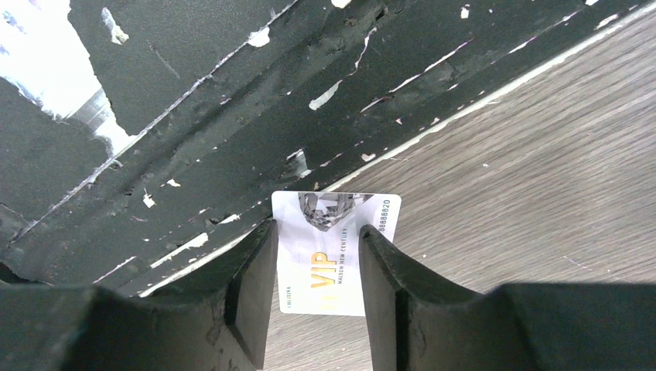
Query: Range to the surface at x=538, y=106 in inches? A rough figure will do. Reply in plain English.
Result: It's 5 in away.
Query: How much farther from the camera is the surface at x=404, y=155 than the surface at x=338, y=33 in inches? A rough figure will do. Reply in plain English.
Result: by 1 in
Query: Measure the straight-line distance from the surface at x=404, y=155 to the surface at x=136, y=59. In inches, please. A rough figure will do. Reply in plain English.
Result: Close to 4 in.
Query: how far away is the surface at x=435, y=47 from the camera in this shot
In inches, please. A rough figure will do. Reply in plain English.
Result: It's 4 in away.
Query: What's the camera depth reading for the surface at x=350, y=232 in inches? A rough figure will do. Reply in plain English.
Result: The camera is 6 in from the surface at x=350, y=232.
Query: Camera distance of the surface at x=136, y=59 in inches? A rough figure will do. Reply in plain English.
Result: It's 4 in away.
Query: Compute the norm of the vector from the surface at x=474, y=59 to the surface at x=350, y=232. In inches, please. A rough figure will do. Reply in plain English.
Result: About 3 in apart.
